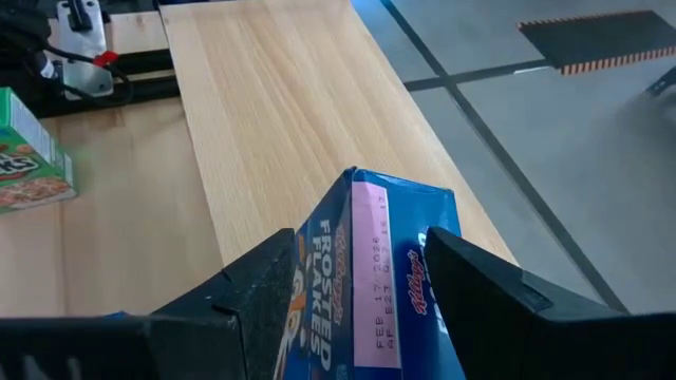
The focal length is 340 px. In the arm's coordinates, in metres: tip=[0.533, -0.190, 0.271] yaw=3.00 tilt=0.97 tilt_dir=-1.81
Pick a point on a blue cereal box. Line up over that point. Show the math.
Blue cereal box: at (364, 328)
Spot straight below the gripper: (369, 244)
Error right in the image ~ -0.003 m
Error up in the image ~ -0.026 m
Image right, in the arm's axes = (cos(yaw), sin(yaw)) = (cos(3.00), sin(3.00)) = (-0.990, 0.141)
Image up, in the arm's axes = (-sin(yaw), cos(yaw)) = (-0.141, -0.990)
Move = error right * image right + error up * image up = -0.003 * (-0.990, 0.141) + (-0.026) * (-0.141, -0.990) = (0.007, 0.025) m
Target = tip + move = (0.533, -0.190) + (0.007, 0.025) = (0.540, -0.165) m
Distance to move = sqrt(0.007**2 + 0.025**2) = 0.026 m
Lined up before the move (within 0.02 m)? 0.026 >= 0.02, so no
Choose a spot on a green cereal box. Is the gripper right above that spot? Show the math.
Green cereal box: at (36, 165)
Spot straight below the gripper: (369, 244)
Error right in the image ~ -0.261 m
Error up in the image ~ 0.145 m
Image right, in the arm's axes = (cos(yaw), sin(yaw)) = (cos(3.00), sin(3.00)) = (-0.990, 0.141)
Image up, in the arm's axes = (-sin(yaw), cos(yaw)) = (-0.141, -0.990)
Move = error right * image right + error up * image up = -0.261 * (-0.990, 0.141) + 0.145 * (-0.141, -0.990) = (0.238, -0.180) m
Target = tip + move = (0.533, -0.190) + (0.238, -0.180) = (0.771, -0.370) m
Distance to move = sqrt(0.238**2 + (-0.180)**2) = 0.298 m
Lined up (within 0.02 m)? 0.298 >= 0.02, so no
